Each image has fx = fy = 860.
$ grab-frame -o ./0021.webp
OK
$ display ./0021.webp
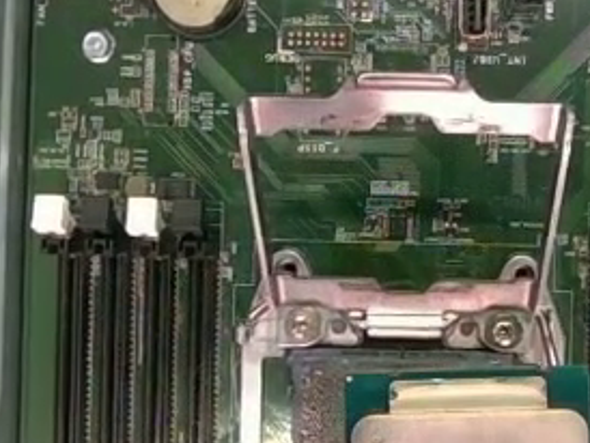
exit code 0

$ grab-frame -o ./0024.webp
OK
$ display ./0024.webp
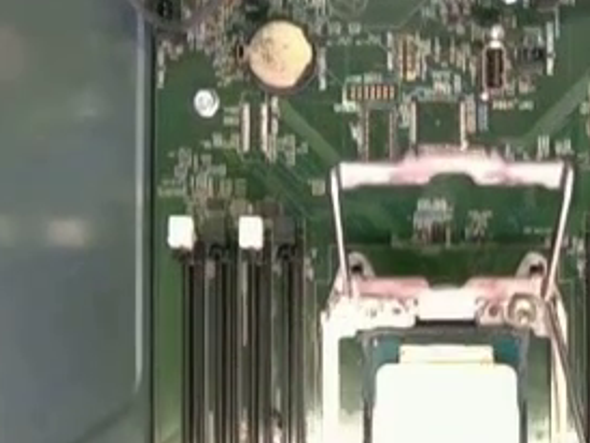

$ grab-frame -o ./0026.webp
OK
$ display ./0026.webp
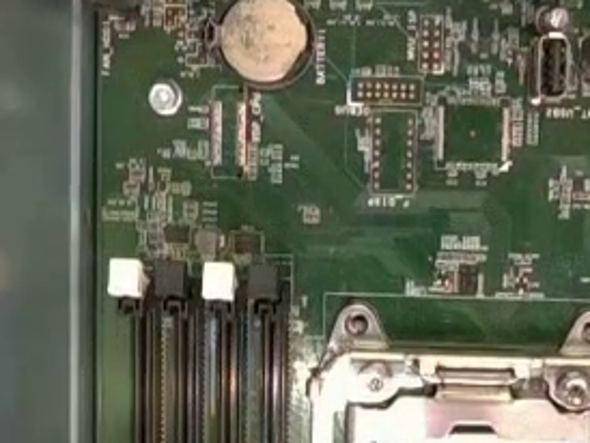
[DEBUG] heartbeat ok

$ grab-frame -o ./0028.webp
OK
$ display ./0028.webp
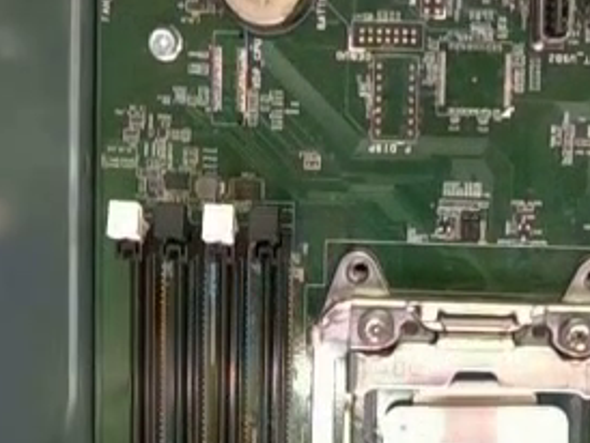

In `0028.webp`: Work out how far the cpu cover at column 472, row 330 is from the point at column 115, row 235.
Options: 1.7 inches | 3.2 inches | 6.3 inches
3.2 inches
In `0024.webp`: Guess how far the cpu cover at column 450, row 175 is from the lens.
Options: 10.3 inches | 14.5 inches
10.3 inches
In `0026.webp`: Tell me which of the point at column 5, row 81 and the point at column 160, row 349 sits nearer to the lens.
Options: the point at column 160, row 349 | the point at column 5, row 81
the point at column 5, row 81
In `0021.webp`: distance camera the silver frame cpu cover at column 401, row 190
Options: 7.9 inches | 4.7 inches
7.9 inches
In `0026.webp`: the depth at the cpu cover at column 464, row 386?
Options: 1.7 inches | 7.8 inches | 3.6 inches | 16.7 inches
7.8 inches
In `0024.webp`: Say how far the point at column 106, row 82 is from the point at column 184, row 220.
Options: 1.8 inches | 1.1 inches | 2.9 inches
1.8 inches
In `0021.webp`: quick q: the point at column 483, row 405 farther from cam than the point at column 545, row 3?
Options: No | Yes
No
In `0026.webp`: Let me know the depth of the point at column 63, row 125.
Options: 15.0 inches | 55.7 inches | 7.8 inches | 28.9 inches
7.8 inches
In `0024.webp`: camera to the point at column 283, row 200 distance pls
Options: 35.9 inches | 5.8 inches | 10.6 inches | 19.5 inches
10.6 inches
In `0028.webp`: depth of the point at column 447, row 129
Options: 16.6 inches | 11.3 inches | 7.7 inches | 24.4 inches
7.7 inches
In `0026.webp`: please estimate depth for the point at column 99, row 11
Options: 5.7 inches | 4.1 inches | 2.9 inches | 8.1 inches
8.1 inches
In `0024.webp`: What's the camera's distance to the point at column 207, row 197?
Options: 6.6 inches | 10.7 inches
10.7 inches
